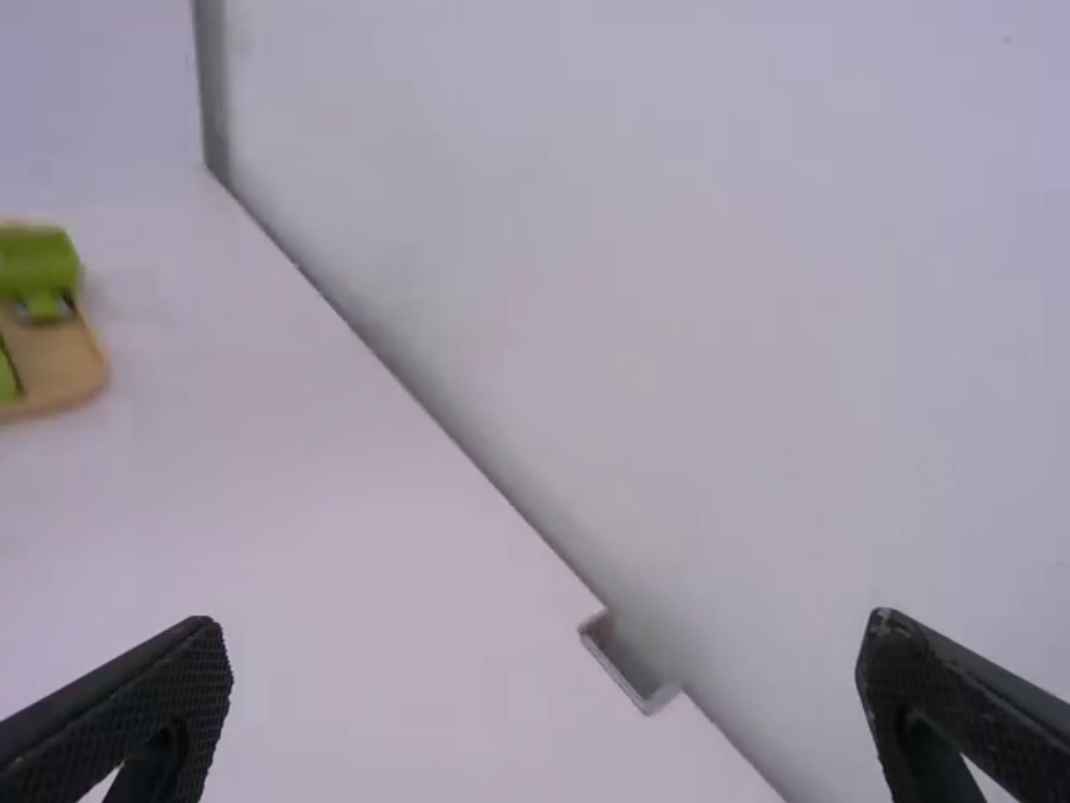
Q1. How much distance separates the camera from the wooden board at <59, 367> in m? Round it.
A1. About 0.47 meters.

